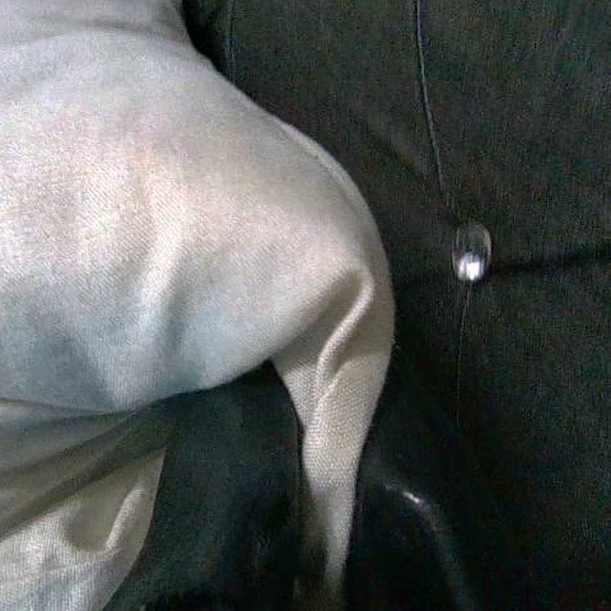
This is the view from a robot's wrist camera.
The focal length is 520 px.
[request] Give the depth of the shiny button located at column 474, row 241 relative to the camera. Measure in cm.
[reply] roughly 16.2 centimeters
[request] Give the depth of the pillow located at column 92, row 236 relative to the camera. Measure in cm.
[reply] roughly 6.0 centimeters
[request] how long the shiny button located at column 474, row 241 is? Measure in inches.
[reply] roughly 0.8 inches
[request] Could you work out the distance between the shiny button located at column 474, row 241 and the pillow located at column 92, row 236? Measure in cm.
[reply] roughly 13.4 centimeters
